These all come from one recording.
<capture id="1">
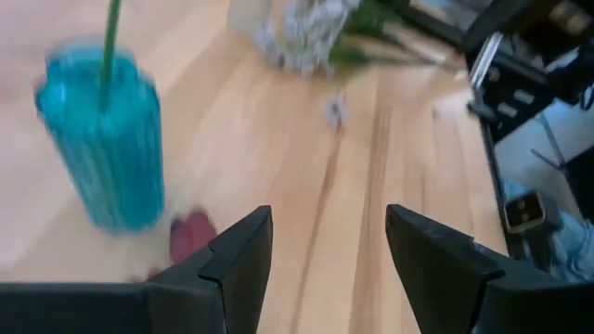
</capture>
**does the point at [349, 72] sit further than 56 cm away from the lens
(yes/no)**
No.

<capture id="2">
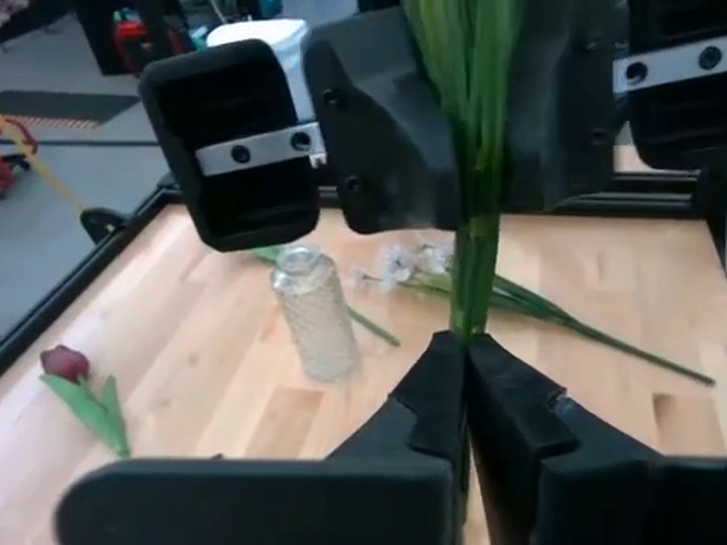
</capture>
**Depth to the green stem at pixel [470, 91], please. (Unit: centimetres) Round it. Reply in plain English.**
Its depth is about 10 cm.

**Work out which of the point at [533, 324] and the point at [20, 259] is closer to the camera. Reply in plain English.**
The point at [533, 324] is the nearer one.

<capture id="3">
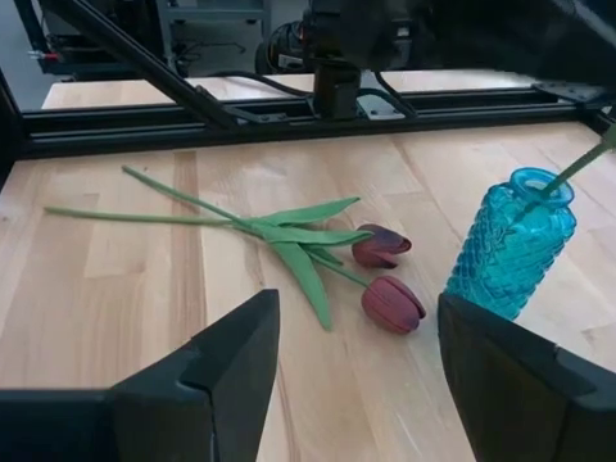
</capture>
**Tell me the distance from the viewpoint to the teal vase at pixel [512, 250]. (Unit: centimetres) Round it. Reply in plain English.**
Close to 24 cm.

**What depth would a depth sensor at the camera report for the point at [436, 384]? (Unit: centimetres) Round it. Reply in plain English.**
Around 28 cm.

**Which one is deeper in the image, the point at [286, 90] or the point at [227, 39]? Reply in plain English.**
I think the point at [227, 39].

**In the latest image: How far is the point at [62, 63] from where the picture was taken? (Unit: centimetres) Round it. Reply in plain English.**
It's 220 cm away.

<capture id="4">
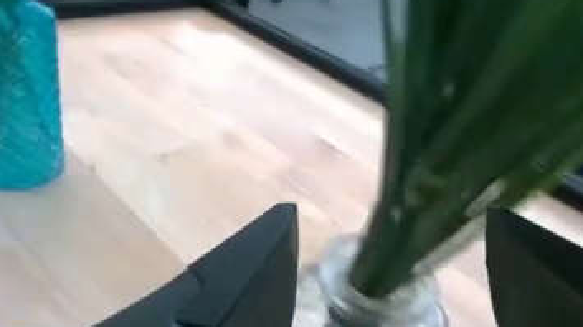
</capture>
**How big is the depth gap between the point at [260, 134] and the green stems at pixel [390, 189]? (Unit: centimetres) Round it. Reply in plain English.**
The point at [260, 134] sits 35 cm further back.

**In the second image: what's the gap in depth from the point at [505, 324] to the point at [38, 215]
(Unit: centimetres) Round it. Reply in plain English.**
The gap is 210 cm.

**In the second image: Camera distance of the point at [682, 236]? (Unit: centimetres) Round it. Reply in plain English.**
Around 52 cm.

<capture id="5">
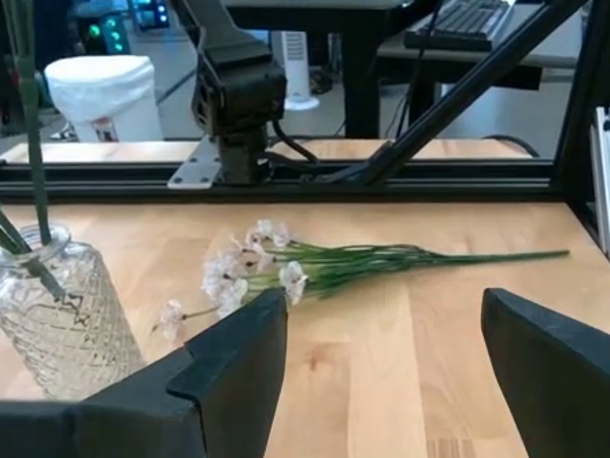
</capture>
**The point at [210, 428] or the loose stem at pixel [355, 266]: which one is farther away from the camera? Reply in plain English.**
I'd go with the loose stem at pixel [355, 266].

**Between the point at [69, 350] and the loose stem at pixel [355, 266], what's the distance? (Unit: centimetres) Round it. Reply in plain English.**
Roughly 21 cm in a straight line.

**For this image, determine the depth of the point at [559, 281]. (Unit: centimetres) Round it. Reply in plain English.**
Roughly 36 cm.

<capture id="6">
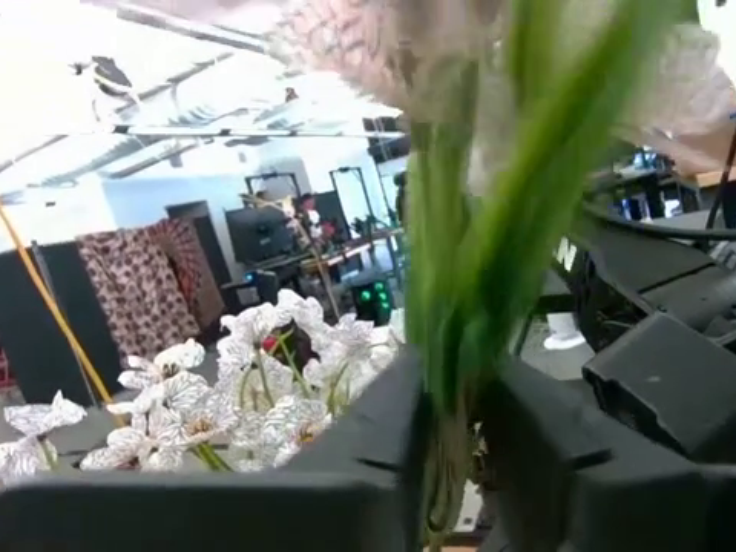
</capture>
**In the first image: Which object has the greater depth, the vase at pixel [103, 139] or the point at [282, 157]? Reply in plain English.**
I'd go with the point at [282, 157].

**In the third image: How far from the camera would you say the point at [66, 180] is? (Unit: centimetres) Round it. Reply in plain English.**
Roughly 42 cm.

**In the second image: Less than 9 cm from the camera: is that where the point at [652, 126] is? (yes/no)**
No.

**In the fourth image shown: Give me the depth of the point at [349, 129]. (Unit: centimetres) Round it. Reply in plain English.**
Close to 51 cm.

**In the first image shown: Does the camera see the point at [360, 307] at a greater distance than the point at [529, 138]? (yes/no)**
No.

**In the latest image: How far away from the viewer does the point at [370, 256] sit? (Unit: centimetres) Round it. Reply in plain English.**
Estimated at 512 cm.

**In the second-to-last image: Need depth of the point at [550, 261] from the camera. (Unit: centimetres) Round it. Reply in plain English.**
The point at [550, 261] sits about 39 cm away.

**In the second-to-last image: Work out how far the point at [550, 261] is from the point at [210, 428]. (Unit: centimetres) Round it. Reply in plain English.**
Just about 40 cm.

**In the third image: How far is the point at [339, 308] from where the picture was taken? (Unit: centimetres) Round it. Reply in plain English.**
Somewhere near 32 cm.

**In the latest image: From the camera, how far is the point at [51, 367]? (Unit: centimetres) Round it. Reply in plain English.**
Somewhere near 451 cm.

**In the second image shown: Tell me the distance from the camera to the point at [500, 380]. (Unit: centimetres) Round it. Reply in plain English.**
8 cm from the camera.

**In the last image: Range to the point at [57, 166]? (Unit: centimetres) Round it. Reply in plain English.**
Looks like 503 cm.

